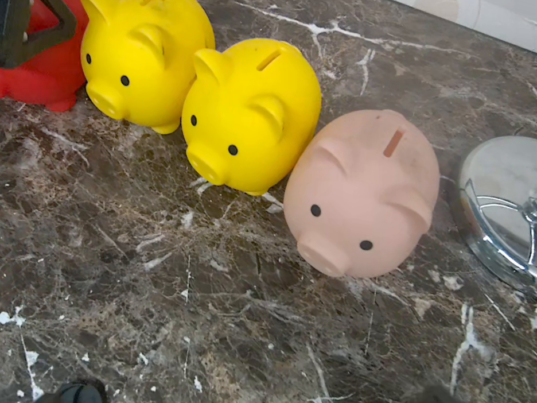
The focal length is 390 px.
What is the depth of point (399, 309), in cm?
30.3
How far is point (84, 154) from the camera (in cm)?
34.6
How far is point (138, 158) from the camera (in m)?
0.35
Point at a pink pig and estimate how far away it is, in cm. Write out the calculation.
Location: (364, 179)
Edge pixels: (311, 265), (413, 125)
Size in pixels = sqrt((413 - 311)**2 + (265 - 125)**2) = 173 px
Actual size ~ 11.0 cm
Distance = focal length * actual size / size in pixels = 390 * 11.0 / 173 = 24.8 cm
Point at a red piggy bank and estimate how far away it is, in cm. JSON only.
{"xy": [46, 81], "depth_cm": 32.6}
